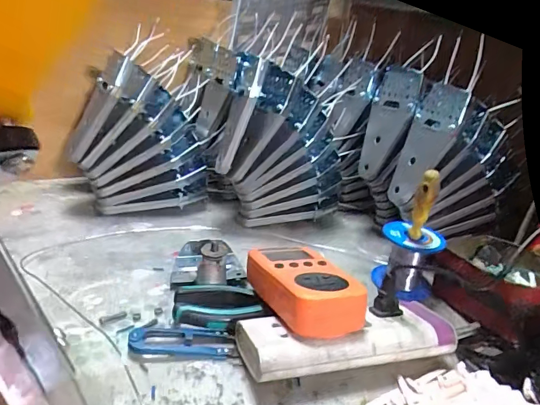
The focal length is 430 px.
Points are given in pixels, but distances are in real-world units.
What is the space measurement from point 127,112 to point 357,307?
354 millimetres

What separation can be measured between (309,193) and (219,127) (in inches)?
5.74

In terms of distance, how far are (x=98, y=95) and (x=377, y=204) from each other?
0.38m

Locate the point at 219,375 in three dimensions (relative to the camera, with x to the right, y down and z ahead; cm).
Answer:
(-3.8, 13.1, 32.3)

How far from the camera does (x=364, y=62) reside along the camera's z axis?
0.60 metres

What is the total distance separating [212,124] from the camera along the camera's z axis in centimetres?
58.3

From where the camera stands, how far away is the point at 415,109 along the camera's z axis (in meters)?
0.51

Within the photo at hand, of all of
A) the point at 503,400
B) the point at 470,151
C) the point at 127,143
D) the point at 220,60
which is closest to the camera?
the point at 503,400

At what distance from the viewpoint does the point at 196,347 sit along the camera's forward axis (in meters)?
0.34

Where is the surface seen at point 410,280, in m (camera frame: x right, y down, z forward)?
(0.151, 0.084, 0.458)

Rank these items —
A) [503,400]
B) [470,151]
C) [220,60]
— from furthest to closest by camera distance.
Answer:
[220,60], [470,151], [503,400]

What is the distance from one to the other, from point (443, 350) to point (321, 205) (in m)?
0.26

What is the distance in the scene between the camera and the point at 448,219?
503 mm

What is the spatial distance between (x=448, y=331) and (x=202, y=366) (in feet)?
0.67

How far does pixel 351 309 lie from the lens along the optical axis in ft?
1.04

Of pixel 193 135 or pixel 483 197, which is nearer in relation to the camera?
pixel 483 197

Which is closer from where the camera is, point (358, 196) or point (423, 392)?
point (423, 392)

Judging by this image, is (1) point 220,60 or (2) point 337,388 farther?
(1) point 220,60

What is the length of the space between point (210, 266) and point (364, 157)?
0.26 meters

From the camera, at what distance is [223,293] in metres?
0.39

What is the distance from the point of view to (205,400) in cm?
30.1

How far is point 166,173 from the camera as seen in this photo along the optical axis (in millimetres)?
540

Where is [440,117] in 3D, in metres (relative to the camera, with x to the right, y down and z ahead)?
(0.188, -0.094, 0.470)
